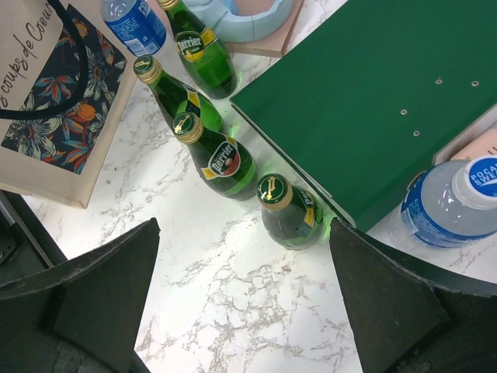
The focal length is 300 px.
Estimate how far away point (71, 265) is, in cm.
9.1
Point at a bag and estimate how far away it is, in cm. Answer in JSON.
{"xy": [66, 83], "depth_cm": 45.2}
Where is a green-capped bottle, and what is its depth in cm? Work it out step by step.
Position in the image: (206, 60)
Endpoints: (179, 55), (215, 35)
Apparent size = √((215 - 179)² + (55 - 35)²) = 41 px
Actual size ≈ 5.5 cm
Depth = focal length × actual size / apparent size = 300 × 5.5 / 41 = 40.2 cm
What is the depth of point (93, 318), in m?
0.09
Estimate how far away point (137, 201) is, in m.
0.50
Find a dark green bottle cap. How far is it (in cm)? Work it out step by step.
Position in the image: (147, 67)
Endpoints: (137, 58), (156, 78)
Apparent size = √((156 - 137)² + (78 - 58)²) = 28 px
Actual size ≈ 2.9 cm
Depth = focal length × actual size / apparent size = 300 × 2.9 / 28 = 31.1 cm
